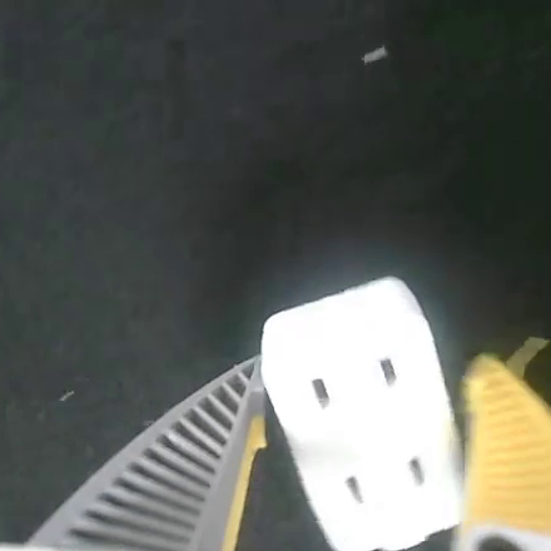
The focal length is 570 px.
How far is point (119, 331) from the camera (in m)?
0.11
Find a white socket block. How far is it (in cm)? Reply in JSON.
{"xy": [351, 372], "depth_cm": 10.6}
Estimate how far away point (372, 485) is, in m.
0.11
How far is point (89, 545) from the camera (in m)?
0.08
